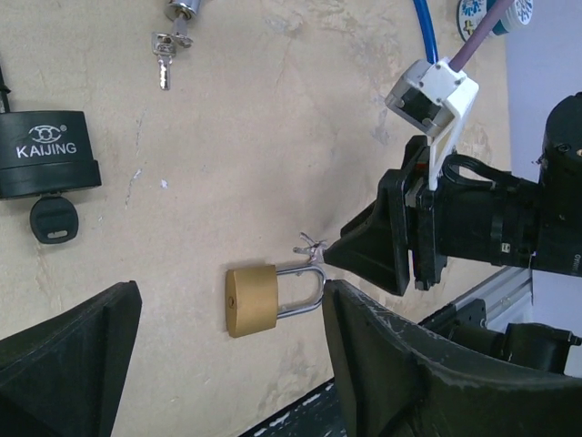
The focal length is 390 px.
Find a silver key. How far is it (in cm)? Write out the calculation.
Location: (163, 41)
Endpoints: (163, 34), (168, 89)
Apparent size = √((168 − 163)² + (89 − 34)²) = 55 px
True size ≈ 4.0 cm
Distance from the camera = focal length × true size / apparent size = 390 × 4.0 / 55 = 28.4 cm
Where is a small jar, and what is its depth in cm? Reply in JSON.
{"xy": [465, 17], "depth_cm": 52.6}
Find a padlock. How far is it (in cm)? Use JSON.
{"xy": [254, 311], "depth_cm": 32.9}
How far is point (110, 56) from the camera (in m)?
0.27
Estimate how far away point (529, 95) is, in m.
0.65
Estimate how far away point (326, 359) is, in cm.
40.9
